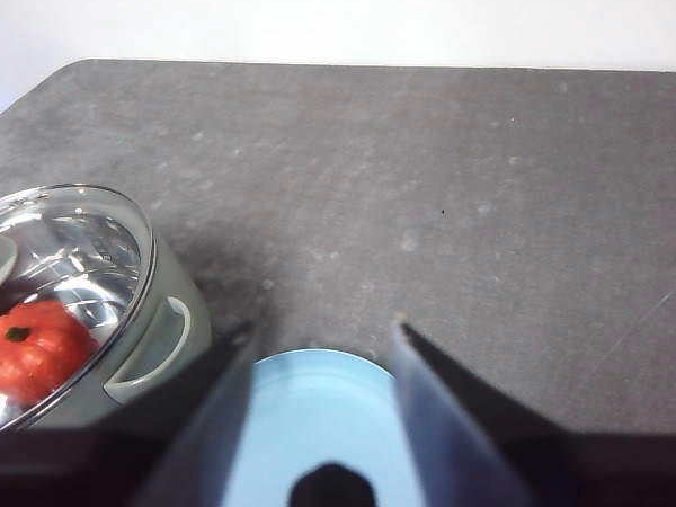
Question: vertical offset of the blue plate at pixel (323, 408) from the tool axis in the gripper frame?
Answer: 20.0 cm down

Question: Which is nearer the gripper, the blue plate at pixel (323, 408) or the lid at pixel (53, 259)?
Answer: the blue plate

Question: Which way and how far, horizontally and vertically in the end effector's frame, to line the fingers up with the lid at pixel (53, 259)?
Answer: 23.7 cm left, 11.0 cm down

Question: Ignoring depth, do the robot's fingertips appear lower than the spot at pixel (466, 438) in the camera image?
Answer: no

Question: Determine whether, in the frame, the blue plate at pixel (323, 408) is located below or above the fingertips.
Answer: below

